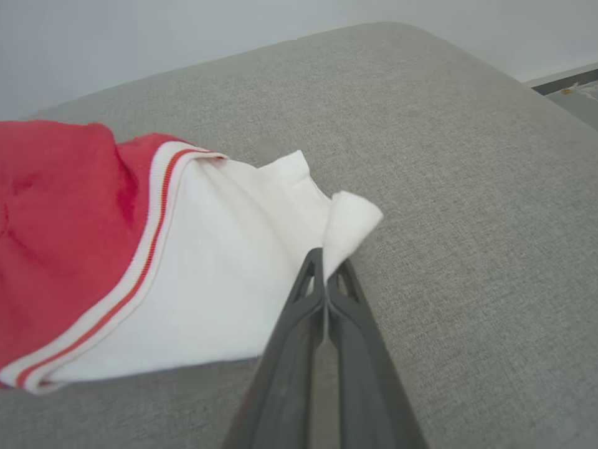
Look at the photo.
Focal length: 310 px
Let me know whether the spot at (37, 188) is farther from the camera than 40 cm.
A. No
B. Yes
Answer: A
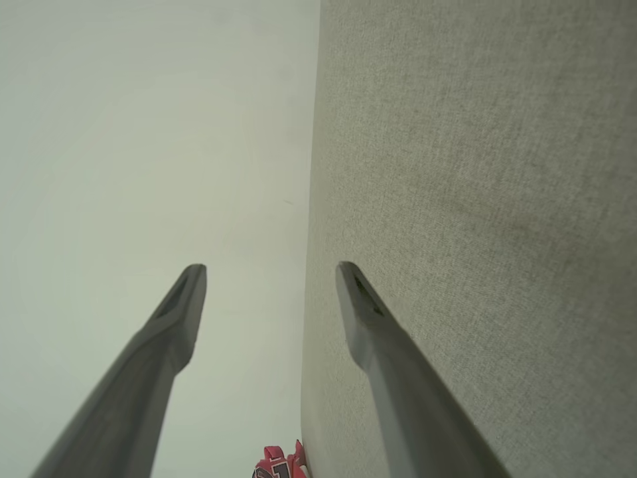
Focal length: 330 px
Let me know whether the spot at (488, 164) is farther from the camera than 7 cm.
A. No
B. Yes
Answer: B
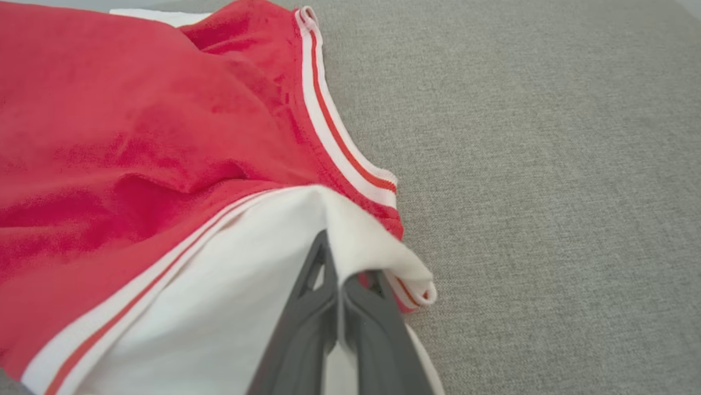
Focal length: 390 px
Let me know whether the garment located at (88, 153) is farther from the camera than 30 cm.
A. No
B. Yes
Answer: A
